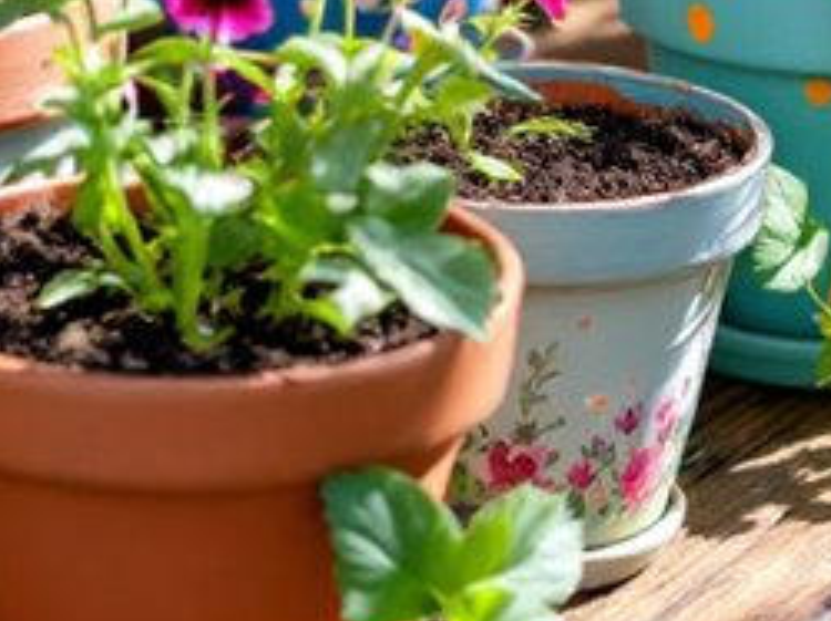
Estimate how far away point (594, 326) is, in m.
1.41
